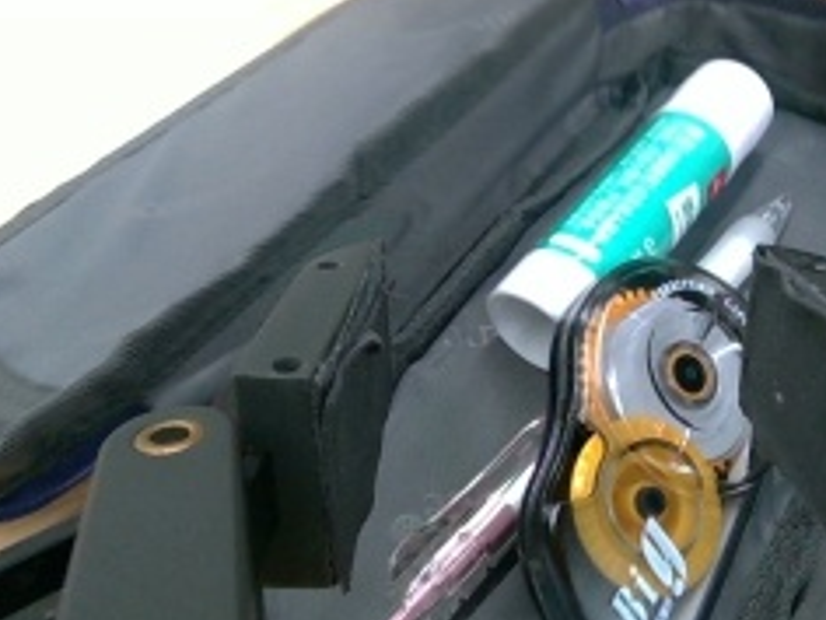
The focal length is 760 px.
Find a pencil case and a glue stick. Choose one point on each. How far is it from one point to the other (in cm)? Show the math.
Pencil case: at (418, 127), depth ≈ 17.2 cm
Glue stick: at (635, 211), depth ≈ 17.4 cm
Gap in the image plane ≈ 5.3 cm
Depth gap = 17.4 − 17.2 = 0.2 cm
Straight-line distance = √(gap in the image plane² + depth gap²) = √(5.3² + 0.2²) = 5.3 cm
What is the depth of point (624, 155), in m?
0.186
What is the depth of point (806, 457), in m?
0.087
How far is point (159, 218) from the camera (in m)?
0.166
